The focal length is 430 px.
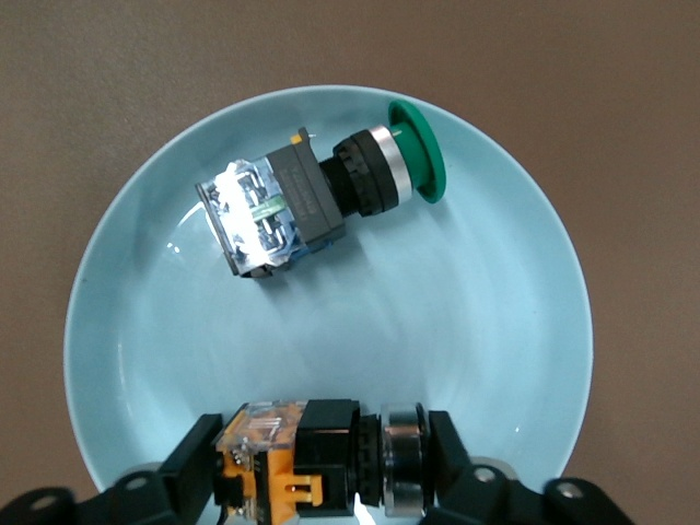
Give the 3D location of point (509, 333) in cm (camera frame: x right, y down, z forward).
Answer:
(6.2, 2.6, 17.0)

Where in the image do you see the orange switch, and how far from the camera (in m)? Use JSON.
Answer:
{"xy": [312, 459], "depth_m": 0.128}

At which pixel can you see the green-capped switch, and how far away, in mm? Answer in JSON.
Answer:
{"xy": [317, 202], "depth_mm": 138}

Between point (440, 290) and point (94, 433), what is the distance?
13.2cm

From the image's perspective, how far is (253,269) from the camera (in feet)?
0.46

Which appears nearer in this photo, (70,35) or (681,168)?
(70,35)

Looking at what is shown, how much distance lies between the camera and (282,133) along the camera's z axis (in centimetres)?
15.8

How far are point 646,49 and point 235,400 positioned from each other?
22.7 cm

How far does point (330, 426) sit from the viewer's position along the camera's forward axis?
135 millimetres

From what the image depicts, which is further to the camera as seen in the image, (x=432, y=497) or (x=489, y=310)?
(x=489, y=310)

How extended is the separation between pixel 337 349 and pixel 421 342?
0.03 metres

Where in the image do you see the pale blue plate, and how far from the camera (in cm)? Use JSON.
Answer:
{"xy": [492, 328], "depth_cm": 16.9}

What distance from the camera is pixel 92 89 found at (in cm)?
16.2

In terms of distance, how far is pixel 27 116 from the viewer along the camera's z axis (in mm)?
160

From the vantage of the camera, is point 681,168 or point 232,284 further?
point 681,168

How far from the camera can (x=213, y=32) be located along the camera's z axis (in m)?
0.17

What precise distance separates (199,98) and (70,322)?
3.73 inches

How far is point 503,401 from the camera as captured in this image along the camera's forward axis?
0.552ft

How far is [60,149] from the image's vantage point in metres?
0.16

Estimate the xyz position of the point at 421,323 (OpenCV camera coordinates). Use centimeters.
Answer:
(2.7, 2.2, 16.7)
